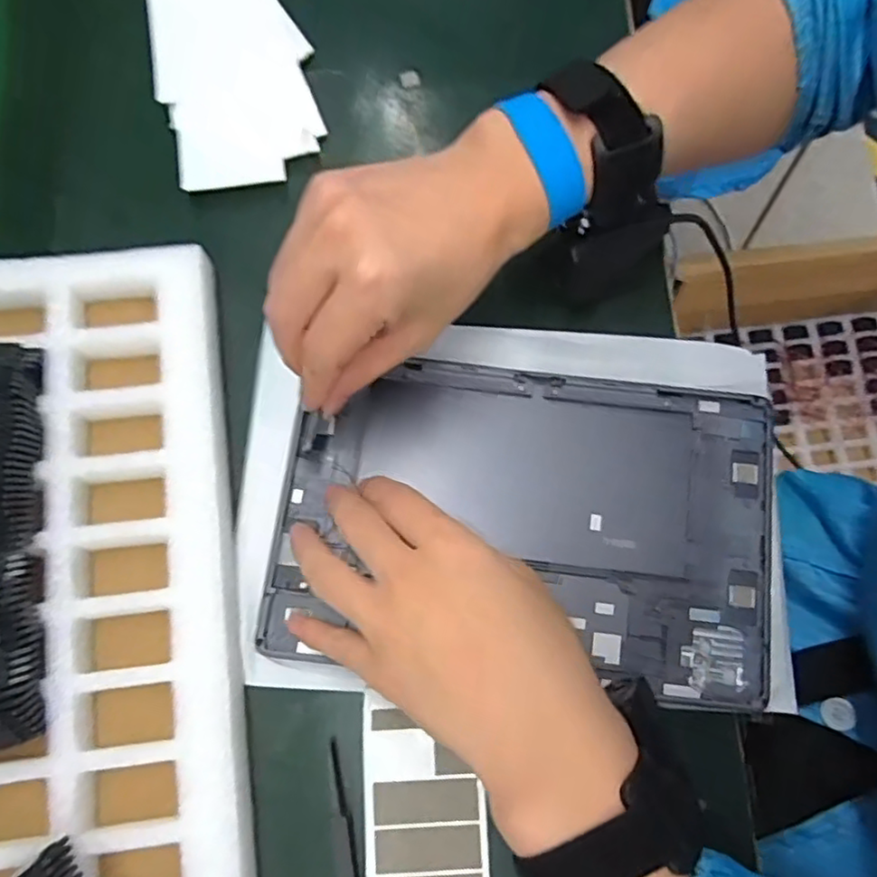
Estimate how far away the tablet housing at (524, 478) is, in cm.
33.5
